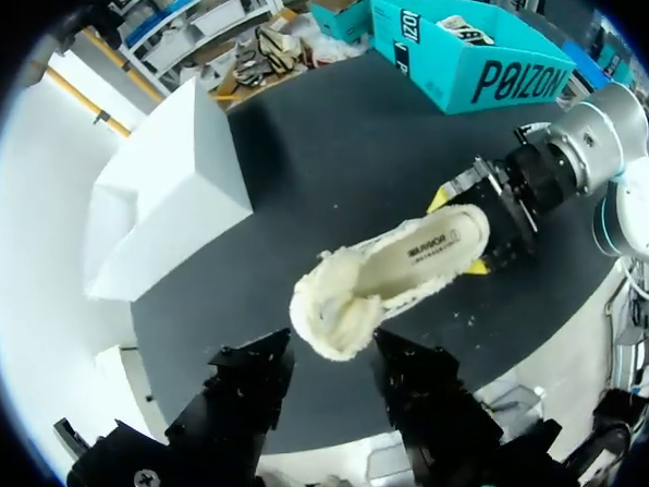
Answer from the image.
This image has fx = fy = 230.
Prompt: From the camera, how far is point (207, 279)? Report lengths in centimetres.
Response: 34.5 centimetres

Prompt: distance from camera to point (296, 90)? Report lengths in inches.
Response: 16.0 inches

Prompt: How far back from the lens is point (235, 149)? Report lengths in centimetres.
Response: 39.8 centimetres

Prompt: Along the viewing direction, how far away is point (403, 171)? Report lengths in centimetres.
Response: 31.2 centimetres

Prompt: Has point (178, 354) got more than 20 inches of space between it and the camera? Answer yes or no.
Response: no

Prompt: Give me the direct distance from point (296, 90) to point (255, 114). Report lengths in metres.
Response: 0.100 metres

